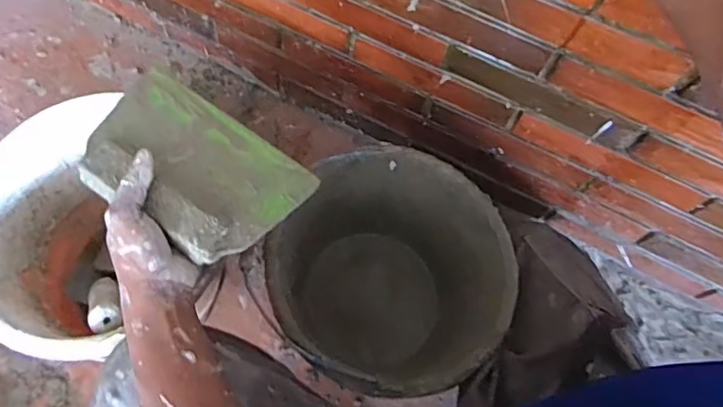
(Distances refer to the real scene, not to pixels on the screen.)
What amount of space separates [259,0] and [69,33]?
426 mm

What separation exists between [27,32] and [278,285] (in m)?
0.709

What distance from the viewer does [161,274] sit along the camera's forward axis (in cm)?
45.2

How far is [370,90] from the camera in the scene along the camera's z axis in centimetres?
84.0

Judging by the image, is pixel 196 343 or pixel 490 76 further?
pixel 490 76

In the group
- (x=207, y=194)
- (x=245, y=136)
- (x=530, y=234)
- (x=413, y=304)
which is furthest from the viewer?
(x=413, y=304)

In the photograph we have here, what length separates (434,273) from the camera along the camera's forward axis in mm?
842

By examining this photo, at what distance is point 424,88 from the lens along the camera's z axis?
782 mm

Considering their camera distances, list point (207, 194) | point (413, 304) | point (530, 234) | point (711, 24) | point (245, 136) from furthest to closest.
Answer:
point (413, 304) > point (530, 234) > point (245, 136) > point (207, 194) > point (711, 24)

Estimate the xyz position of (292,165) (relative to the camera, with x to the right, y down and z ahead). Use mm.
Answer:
(-67, -37, 535)

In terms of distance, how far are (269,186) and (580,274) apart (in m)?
0.426

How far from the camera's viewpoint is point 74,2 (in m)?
0.982

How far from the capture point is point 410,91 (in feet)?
2.630

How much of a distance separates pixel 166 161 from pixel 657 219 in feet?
2.094

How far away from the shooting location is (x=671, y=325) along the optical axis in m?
0.907

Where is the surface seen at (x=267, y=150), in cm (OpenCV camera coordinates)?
(-9.2, -5.2, 53.8)

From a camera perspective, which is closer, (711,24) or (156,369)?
(711,24)

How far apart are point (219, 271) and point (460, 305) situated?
324mm

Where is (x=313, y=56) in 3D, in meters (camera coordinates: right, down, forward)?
(-0.073, -0.223, 0.828)

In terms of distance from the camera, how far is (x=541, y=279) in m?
0.718

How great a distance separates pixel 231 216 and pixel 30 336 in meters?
0.247

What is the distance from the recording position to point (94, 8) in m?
0.984

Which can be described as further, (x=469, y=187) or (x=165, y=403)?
(x=469, y=187)
